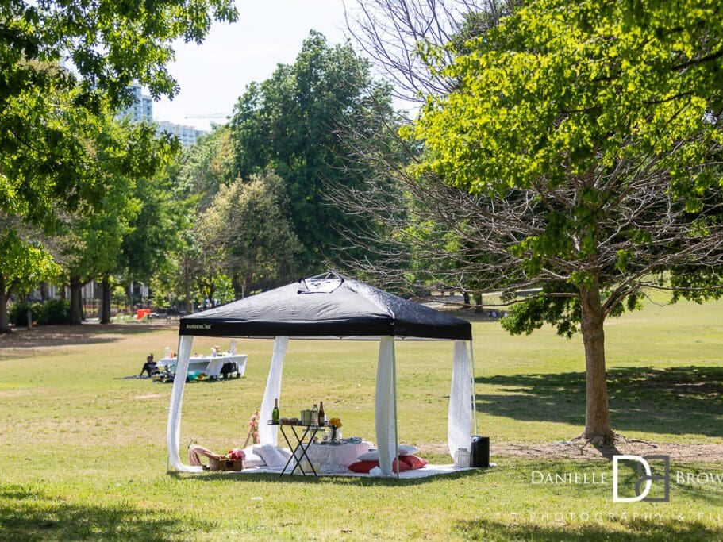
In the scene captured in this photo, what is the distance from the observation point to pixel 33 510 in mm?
9439

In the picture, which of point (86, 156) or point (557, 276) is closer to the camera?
point (86, 156)

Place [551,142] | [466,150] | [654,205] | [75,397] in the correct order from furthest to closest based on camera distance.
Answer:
[75,397], [654,205], [466,150], [551,142]

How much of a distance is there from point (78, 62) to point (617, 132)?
7178 millimetres

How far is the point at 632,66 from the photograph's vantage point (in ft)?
27.8

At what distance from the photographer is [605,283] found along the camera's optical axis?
25.0 m

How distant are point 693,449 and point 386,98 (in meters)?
11.4

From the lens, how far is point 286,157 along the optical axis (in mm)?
76171

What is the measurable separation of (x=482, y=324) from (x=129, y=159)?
59.1m

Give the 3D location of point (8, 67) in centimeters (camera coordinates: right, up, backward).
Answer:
(-434, 251, -1109)

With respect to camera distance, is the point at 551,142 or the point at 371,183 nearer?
the point at 551,142

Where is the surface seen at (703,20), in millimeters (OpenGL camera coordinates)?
(2955, 2167, -7881)

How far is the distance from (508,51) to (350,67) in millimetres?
13623

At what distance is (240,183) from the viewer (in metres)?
73.9

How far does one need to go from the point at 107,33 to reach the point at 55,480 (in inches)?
246

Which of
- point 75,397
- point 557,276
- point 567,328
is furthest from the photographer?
point 567,328

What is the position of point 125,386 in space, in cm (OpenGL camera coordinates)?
(-722, -355, -2769)

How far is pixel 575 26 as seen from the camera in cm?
912

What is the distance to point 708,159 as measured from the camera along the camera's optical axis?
709 inches

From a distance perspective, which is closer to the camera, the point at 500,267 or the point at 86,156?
the point at 86,156

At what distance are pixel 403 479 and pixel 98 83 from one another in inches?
281

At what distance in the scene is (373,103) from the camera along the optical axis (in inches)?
752

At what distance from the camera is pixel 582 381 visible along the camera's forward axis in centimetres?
3057
